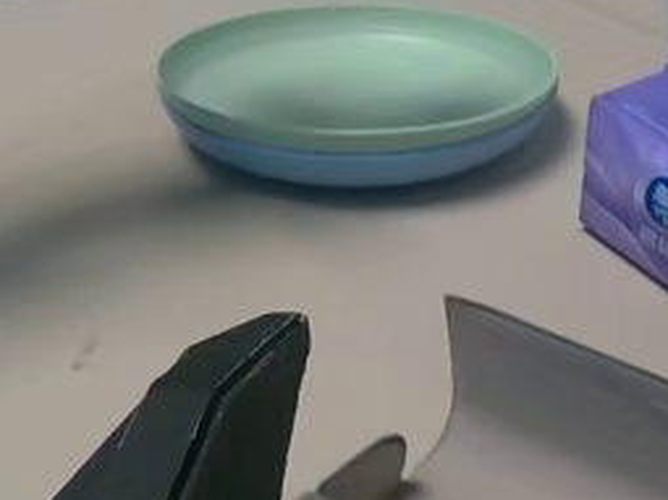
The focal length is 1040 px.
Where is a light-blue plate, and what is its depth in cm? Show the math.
Pixel: (331, 147)
Opposite edges: (161, 98), (554, 98)
Span in pixels = 554 - 161 = 393 px
True span: about 17.1 cm
Depth = focal length * true span / span in pixels = 1040 * 17.1 / 393 = 45.3 cm
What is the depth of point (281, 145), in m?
0.424
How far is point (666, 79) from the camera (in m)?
0.402
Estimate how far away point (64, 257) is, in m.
0.392
